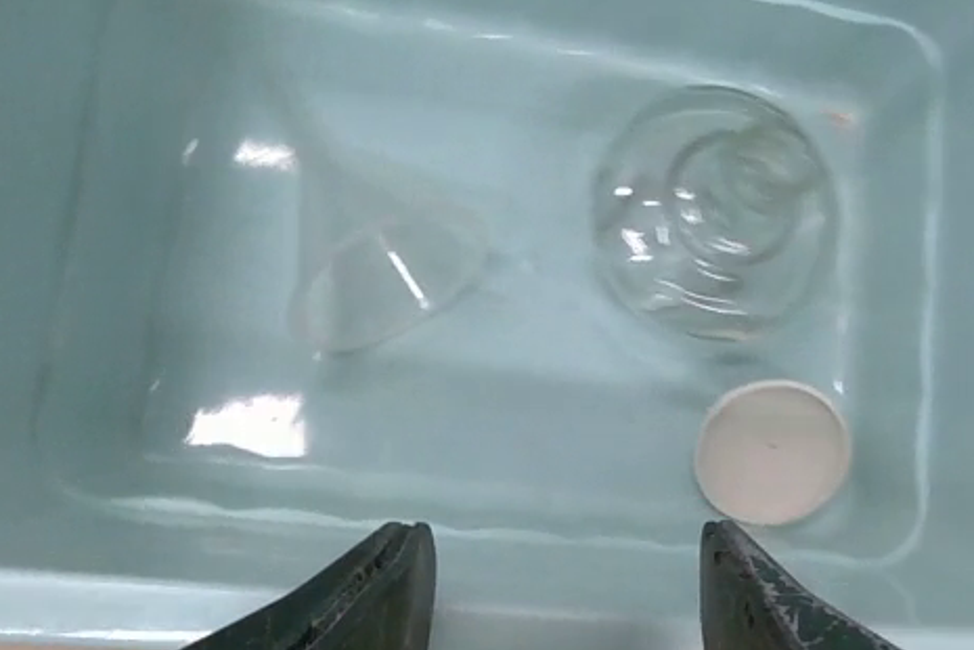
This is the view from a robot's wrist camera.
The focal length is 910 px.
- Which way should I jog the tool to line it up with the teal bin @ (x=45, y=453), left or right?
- left
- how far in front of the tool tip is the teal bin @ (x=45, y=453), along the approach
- 6.4 centimeters
